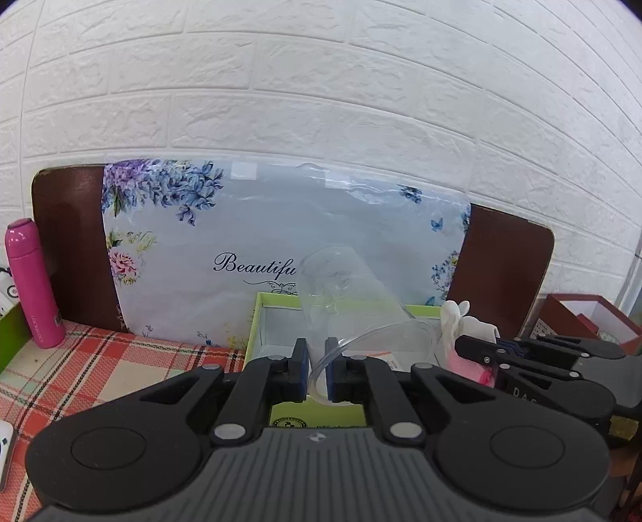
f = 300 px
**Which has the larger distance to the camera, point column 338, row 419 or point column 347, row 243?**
Point column 347, row 243

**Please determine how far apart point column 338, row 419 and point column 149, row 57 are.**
~47.0cm

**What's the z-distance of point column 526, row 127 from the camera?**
~33.2cm

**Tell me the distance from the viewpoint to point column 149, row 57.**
~25.5cm

